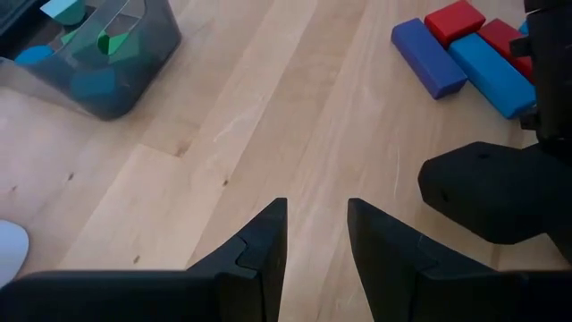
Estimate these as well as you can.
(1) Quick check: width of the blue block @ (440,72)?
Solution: 1.1 in, roughly.
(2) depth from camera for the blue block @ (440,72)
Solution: It's 9.0 in away.
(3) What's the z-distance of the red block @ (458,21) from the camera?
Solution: Around 9.4 in.
